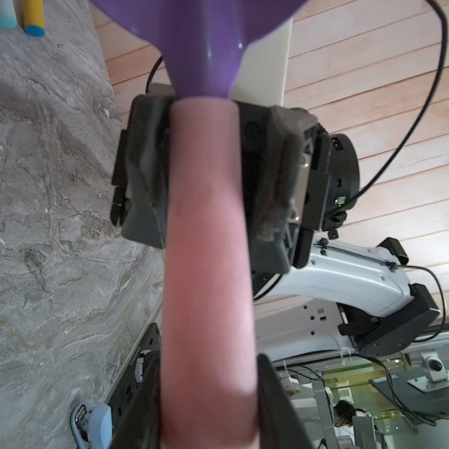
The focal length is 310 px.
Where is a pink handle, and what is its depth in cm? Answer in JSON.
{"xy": [208, 355], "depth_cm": 7.5}
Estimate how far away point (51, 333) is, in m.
0.348
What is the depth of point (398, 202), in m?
0.711
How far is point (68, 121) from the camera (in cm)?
47.7
